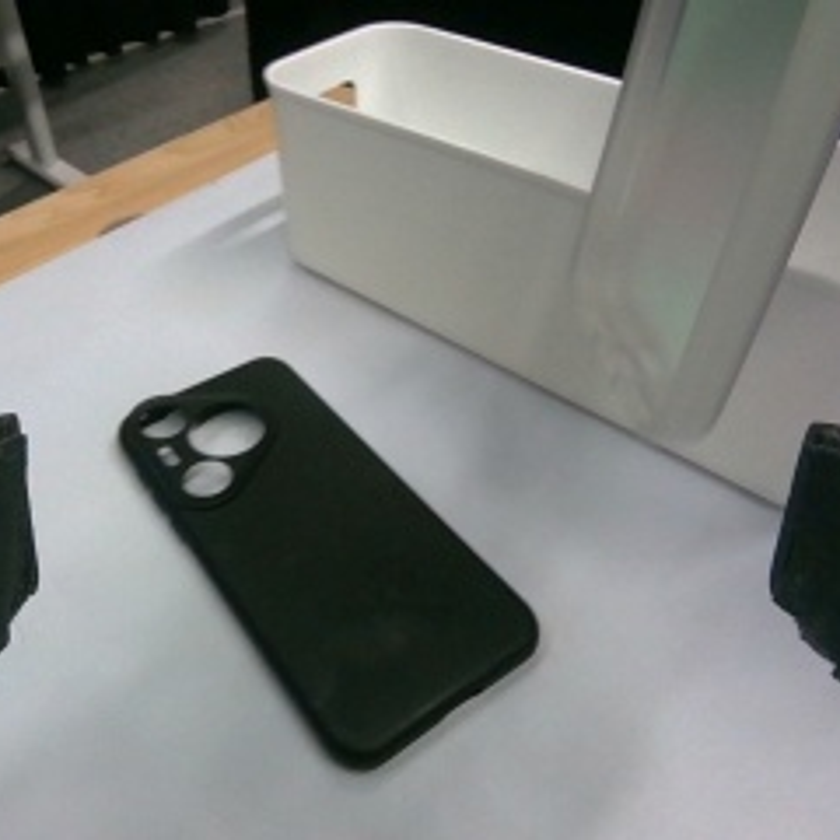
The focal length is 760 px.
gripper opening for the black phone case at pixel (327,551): 76 mm
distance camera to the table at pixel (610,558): 262 mm
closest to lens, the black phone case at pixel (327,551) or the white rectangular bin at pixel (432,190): The black phone case
